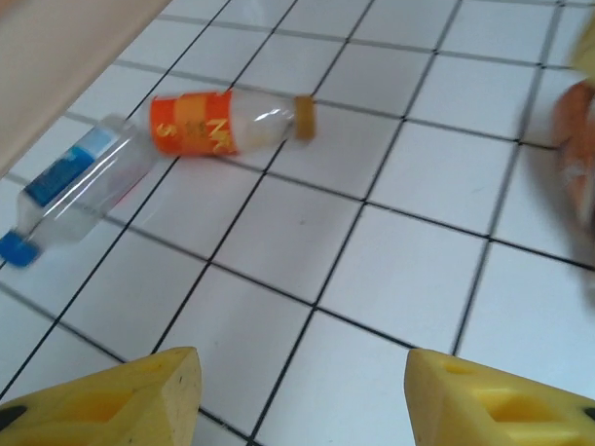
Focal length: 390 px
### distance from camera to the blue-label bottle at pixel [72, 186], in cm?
33.3 cm

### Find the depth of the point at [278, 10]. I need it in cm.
50.2 cm

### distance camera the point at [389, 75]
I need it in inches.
15.7 in

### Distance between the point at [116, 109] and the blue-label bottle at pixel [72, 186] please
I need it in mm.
166 mm

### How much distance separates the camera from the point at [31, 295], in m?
0.345 m

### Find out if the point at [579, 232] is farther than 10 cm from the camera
Yep

